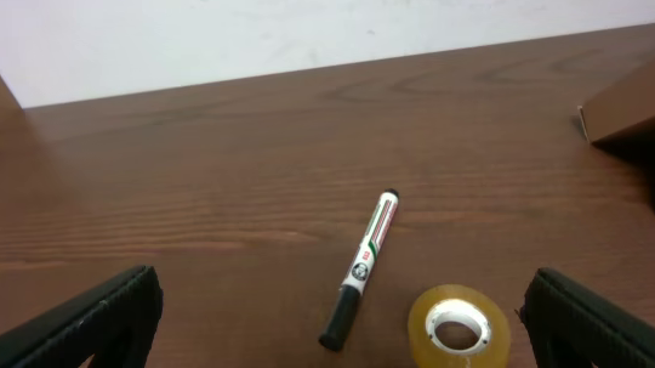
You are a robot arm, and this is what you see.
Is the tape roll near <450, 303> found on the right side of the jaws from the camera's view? yes
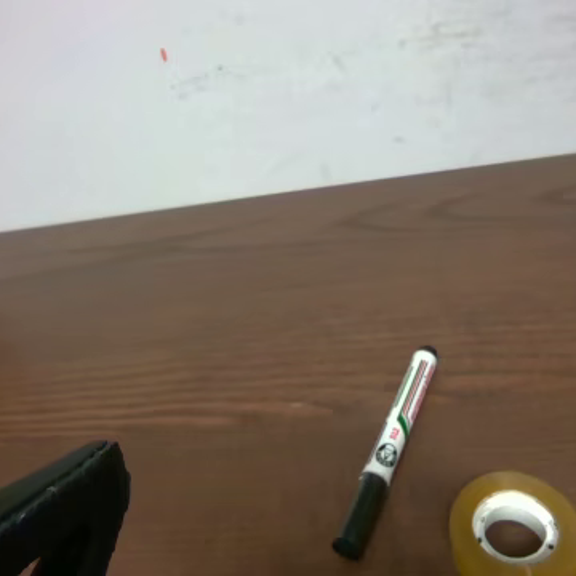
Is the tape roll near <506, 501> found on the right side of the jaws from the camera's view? yes
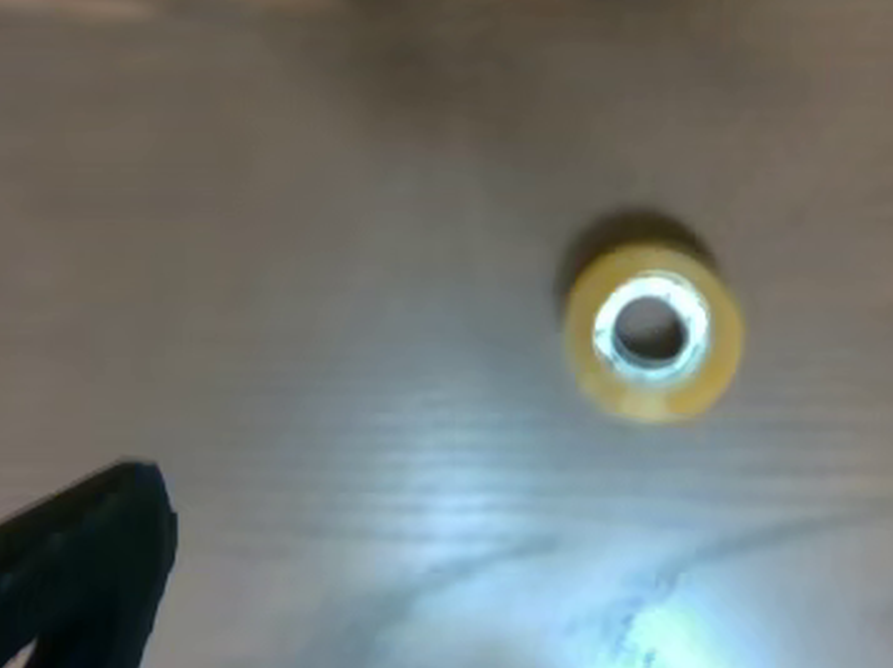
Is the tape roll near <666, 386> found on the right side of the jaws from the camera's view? yes
